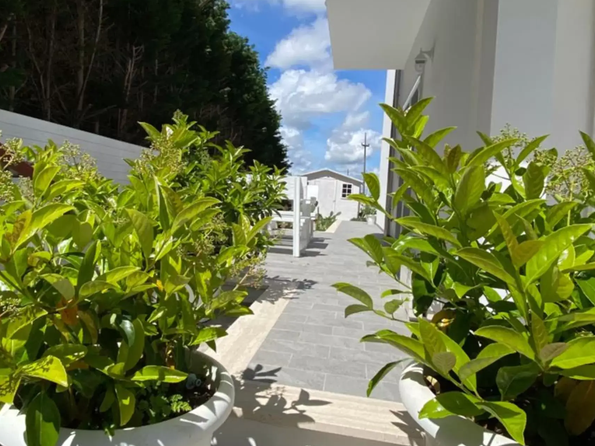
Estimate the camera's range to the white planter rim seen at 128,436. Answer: About 0.910 m
